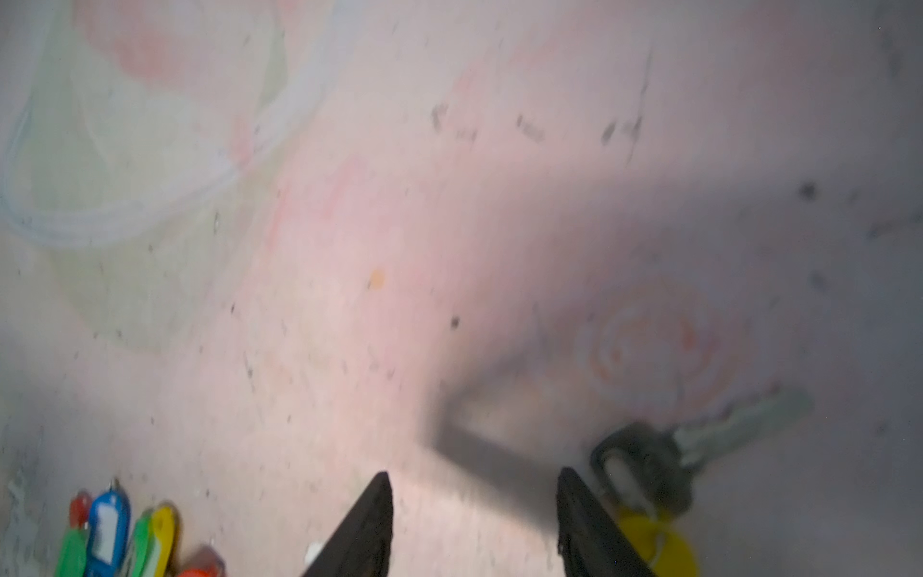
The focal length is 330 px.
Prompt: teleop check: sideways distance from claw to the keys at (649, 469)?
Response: Right 5.1 centimeters

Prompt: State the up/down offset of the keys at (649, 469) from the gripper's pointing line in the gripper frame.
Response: Up 0.7 centimeters

